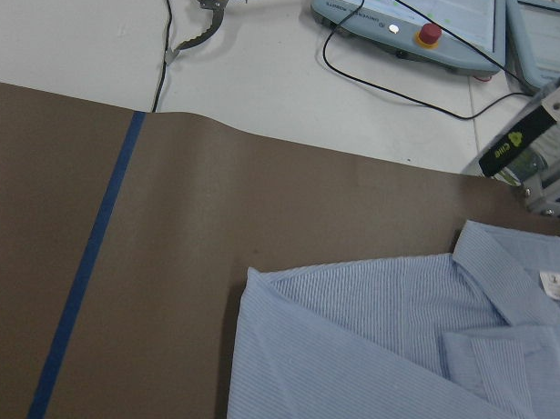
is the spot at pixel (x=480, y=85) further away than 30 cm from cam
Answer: yes
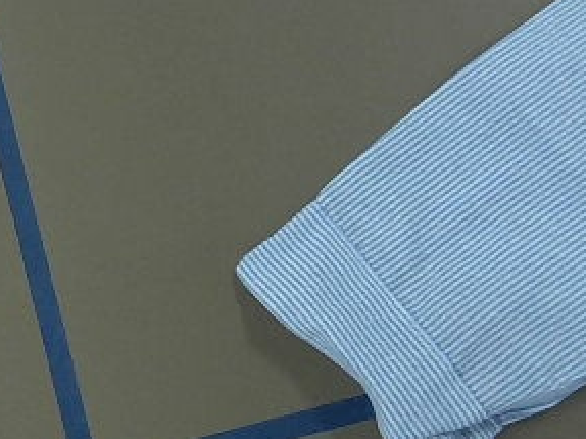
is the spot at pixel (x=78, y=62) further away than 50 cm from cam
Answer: no
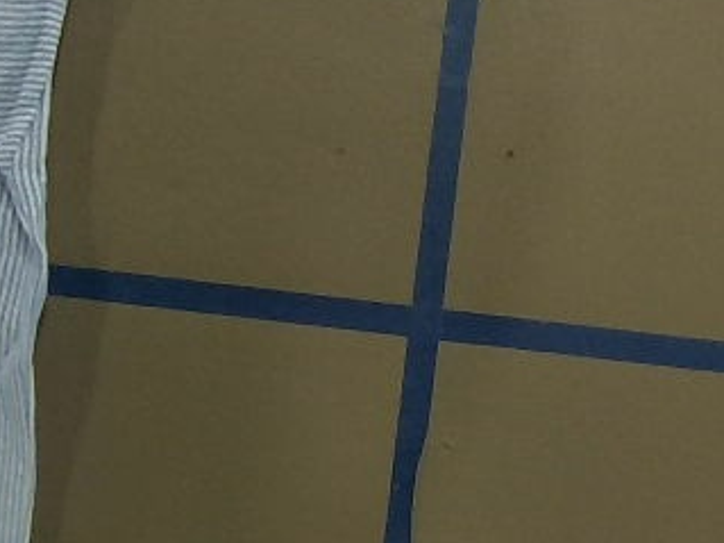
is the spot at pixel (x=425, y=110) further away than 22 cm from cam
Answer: yes
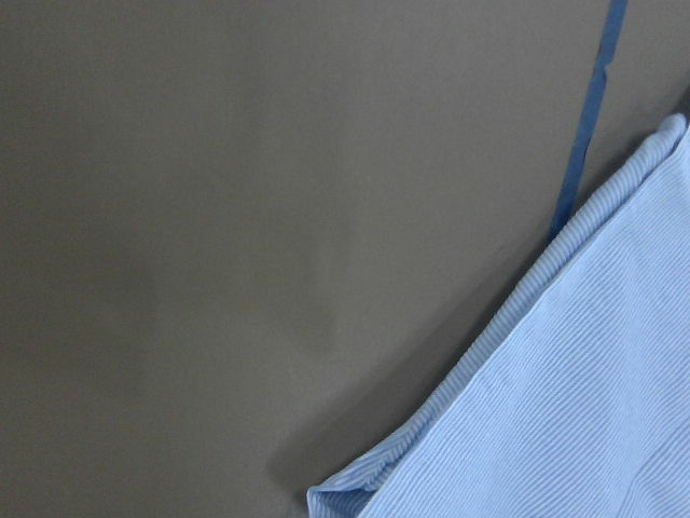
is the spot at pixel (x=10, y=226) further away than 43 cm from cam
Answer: no
